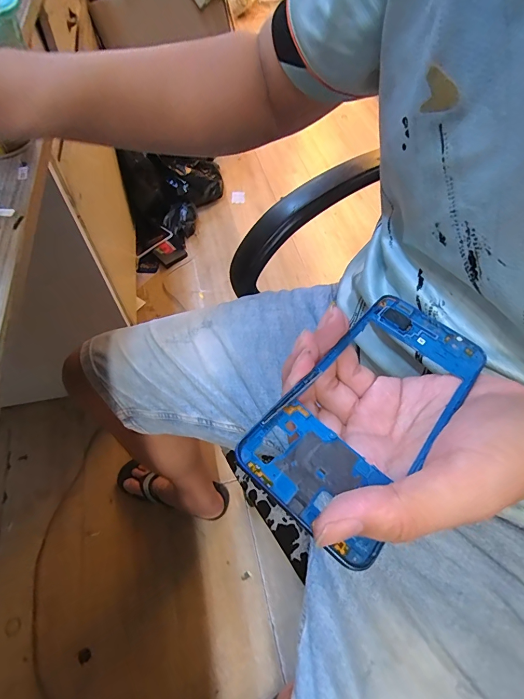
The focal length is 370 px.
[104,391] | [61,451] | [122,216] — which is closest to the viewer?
[104,391]

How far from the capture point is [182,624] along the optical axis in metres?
0.774

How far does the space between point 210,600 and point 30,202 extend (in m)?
0.820

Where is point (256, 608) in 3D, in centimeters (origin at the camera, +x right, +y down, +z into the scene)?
(-1.3, 55.1, 79.1)

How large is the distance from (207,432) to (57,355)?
67.5 cm

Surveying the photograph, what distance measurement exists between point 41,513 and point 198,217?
3.569ft

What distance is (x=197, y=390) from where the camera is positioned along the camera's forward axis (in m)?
0.451

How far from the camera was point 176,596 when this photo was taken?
0.800 m

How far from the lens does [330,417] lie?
0.737 ft

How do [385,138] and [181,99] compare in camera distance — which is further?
[181,99]

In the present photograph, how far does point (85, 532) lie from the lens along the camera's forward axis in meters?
0.856

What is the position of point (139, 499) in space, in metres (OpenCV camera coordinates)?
(-0.292, 0.359, 0.888)

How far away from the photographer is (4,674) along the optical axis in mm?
720

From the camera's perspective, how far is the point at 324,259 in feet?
4.430

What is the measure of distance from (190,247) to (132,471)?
0.830 m

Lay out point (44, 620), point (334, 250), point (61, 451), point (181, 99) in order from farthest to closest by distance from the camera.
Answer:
point (334, 250) > point (61, 451) > point (44, 620) > point (181, 99)

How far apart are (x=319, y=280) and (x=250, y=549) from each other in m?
0.891

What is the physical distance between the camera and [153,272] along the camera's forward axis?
1.296 meters

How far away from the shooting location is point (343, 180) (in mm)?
487

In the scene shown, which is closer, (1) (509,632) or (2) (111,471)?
(1) (509,632)

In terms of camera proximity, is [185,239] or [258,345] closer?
[258,345]

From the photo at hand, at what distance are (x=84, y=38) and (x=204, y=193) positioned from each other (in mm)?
552

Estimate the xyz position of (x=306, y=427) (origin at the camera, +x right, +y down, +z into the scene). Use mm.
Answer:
(23, 39, 187)
